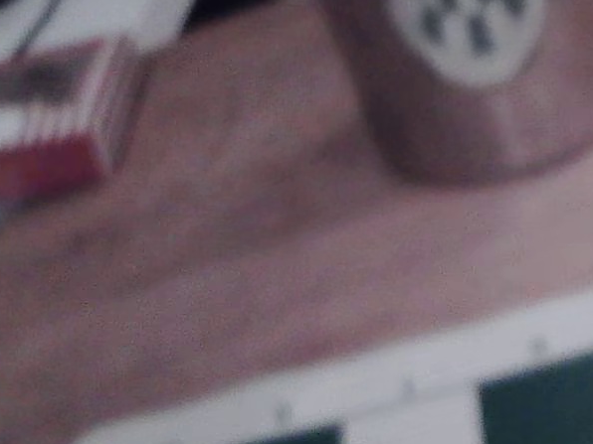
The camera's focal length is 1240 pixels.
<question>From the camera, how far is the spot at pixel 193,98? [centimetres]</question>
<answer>Close to 53.6 cm.</answer>
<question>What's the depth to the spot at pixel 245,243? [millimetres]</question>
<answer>426 mm.</answer>
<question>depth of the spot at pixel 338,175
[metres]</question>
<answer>Somewhere near 0.435 m.</answer>
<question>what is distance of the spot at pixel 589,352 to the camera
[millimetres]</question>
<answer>Close to 315 mm.</answer>
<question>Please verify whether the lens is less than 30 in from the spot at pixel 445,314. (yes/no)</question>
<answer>Yes.</answer>
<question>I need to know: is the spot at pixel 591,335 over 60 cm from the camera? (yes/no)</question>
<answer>No.</answer>
